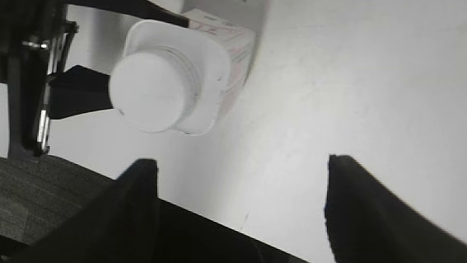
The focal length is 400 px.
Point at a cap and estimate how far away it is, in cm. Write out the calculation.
Position in the image: (156, 86)
Edge pixels: (124, 57), (184, 117)
Span in the image = √((184 − 124)² + (117 − 57)²) = 85 px
Actual span ≈ 3.9 cm
Depth = focal length × actual span ÷ span in the image = 400 × 3.9 ÷ 85 = 18.4 cm
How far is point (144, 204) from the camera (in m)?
0.105
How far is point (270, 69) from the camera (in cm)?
30.2
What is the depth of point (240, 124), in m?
0.320
